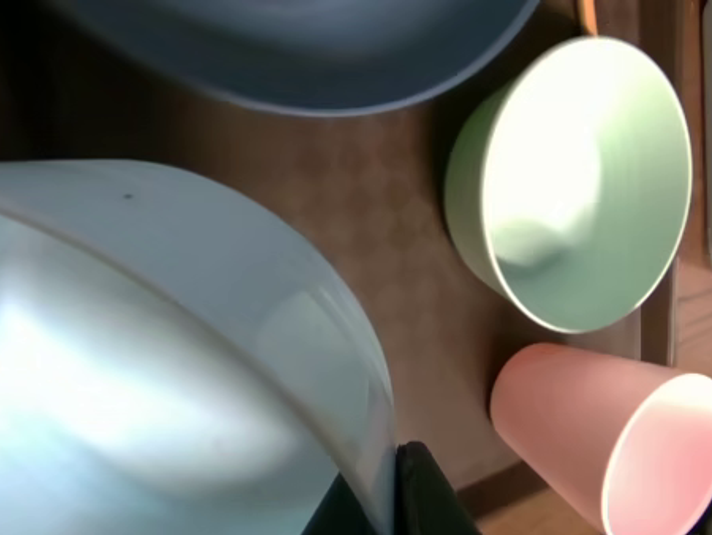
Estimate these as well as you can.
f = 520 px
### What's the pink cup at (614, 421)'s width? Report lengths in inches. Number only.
2.6

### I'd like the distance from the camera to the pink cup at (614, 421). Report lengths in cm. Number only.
19.1

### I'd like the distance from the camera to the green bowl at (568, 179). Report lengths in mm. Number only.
258

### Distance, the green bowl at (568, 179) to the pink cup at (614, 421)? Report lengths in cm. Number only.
12.4

